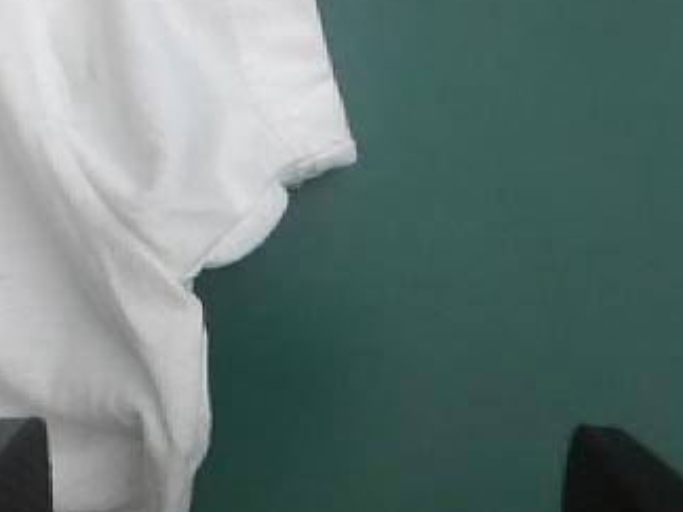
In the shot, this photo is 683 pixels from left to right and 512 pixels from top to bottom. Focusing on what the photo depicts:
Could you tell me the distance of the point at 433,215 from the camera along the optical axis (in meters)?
0.28

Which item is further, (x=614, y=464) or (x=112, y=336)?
(x=112, y=336)

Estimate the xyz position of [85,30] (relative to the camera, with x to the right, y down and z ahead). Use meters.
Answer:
(-0.065, -0.058, 0.262)

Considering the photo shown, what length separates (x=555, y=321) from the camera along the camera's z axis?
0.926ft

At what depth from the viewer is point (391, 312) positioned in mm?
275

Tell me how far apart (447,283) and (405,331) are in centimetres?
1.7

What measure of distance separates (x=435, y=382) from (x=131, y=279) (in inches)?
3.34

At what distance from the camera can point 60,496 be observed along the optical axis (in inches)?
10.21

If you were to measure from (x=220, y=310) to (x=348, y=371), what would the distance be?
3.7cm

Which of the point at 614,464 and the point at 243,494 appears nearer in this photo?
the point at 614,464

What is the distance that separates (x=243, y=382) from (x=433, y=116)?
0.282 feet

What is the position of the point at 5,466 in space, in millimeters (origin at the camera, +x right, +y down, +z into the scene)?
(-33, 21, 103)

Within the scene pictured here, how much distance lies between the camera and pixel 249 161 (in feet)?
0.83

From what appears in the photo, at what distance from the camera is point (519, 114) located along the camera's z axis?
281mm

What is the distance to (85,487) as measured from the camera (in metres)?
0.26

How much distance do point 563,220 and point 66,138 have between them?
132 millimetres

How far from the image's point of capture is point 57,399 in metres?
0.25

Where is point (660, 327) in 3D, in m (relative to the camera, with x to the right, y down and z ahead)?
(0.086, 0.019, 0.286)

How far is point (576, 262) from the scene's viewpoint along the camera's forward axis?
0.28 meters

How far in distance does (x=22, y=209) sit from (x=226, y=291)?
5.5 centimetres
